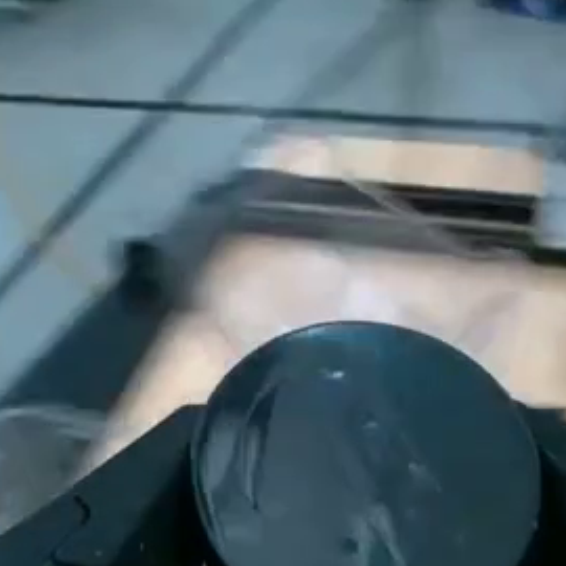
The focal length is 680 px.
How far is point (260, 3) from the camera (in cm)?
316.5
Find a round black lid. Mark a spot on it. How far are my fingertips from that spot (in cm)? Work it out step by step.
Where the fingertips would meet: at (342, 425), depth ≈ 11.0 cm
Round black lid: at (367, 483), depth ≈ 8.0 cm
Ahead = object depth - fingertip depth = 8.0 - 11.0 = -3.0 cm
Right of the fingertips ≈ 0.0 cm
Down from the fingertips ≈ 0.2 cm
Total distance = √(ahead² + right² + down²) = √((-3.0)² + 0.0² + 0.2²) = 3.0 cm
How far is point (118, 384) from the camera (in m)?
0.496
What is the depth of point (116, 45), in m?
3.072
